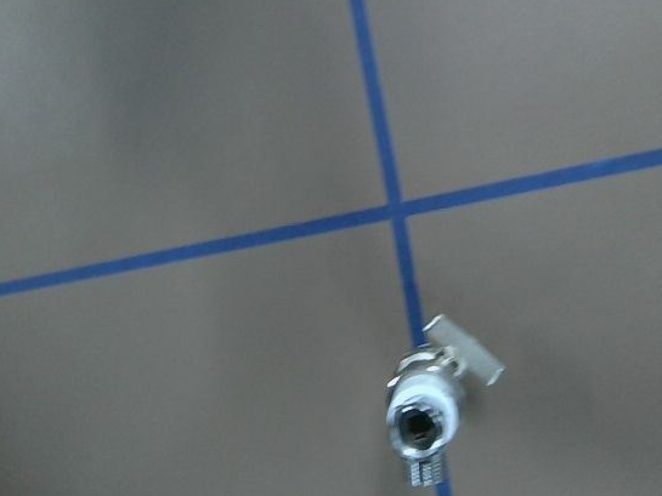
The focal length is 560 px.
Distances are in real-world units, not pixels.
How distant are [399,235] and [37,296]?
0.286 meters

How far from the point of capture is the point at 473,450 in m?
0.366

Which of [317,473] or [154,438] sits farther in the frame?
[154,438]

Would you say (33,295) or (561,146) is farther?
(33,295)

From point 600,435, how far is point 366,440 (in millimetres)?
149

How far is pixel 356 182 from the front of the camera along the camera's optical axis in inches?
14.72

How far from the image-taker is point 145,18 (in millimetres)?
403

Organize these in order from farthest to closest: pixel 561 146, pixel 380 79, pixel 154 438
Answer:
pixel 154 438
pixel 380 79
pixel 561 146

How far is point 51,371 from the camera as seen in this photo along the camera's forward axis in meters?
0.442

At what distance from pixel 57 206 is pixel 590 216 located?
0.379m

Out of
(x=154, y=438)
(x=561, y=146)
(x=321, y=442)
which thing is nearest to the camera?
(x=561, y=146)

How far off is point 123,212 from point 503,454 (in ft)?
1.030

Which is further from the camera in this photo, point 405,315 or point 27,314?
point 27,314

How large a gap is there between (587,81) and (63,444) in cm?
45.6

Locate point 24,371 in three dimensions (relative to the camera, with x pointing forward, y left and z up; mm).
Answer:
(448, 241, -97)

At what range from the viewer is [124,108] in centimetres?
41.2

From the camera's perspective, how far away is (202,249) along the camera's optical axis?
40.4 cm

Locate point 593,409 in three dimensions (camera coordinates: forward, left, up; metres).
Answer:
(0.346, -0.163, -0.100)

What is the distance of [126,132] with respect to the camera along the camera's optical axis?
1.355 ft

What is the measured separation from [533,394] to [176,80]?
0.323m

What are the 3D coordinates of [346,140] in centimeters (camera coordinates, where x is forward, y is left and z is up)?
(37.4, -1.1, 7.2)

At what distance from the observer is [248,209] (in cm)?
39.4

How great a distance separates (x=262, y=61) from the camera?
1.261 feet
